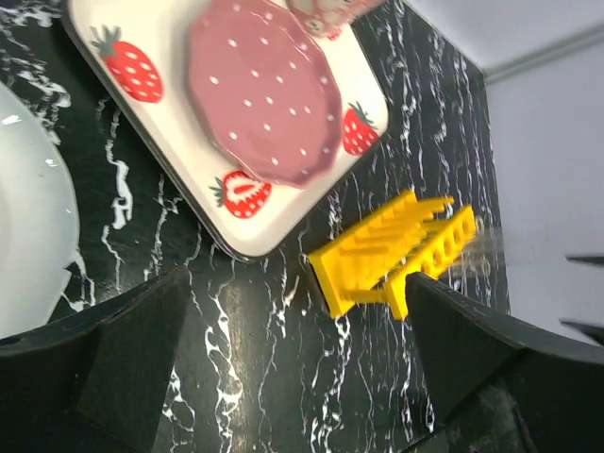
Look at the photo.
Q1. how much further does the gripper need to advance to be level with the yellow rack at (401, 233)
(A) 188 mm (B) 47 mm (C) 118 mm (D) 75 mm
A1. (A)

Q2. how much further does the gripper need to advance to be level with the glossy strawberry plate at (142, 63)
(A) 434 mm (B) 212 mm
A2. (B)

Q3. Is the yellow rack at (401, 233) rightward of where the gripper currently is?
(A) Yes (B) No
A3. (A)

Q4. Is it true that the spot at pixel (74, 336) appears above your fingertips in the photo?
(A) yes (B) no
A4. (B)

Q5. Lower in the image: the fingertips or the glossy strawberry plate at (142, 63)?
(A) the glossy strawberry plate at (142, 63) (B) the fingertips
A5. (B)

